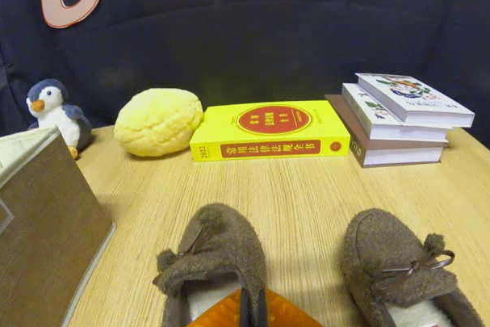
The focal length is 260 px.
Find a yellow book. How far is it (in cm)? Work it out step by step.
Position in the image: (270, 130)
Opposite edges: (195, 133), (344, 126)
Span in the image = √((344 − 195)² + (133 − 126)²) = 149 px
Physical span ≈ 25.1 cm
Distance = focal length × physical span ÷ span in the image = 260 × 25.1 ÷ 149 = 43.8 cm
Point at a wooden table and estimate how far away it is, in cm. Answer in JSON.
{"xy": [295, 205], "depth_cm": 32.9}
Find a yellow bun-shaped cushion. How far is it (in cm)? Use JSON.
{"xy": [158, 121], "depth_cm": 39.1}
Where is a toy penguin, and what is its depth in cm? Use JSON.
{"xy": [56, 111], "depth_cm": 42.9}
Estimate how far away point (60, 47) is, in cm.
54.0
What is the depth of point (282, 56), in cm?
56.6
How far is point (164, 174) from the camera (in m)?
0.405
